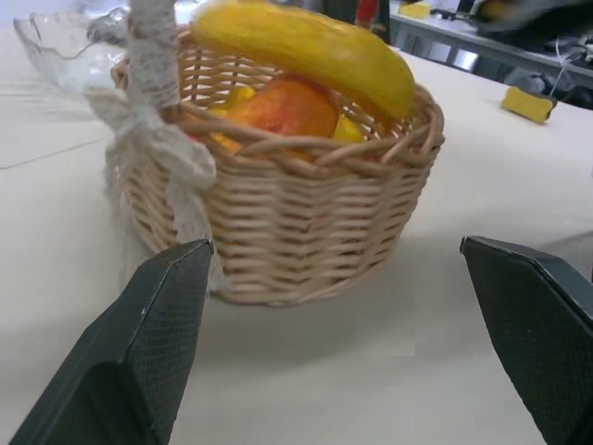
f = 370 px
What distance separates pixel (515, 304) from the camera in centimeters? Number only.
7.8
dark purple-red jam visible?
Nope
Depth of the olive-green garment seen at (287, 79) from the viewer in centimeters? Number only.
Can't see any olive-green garment
Give the pixel coordinates of the banana.
(315, 47)
Quick one: depth of pixel (36, 102) in centimeters? Number only.
37.2
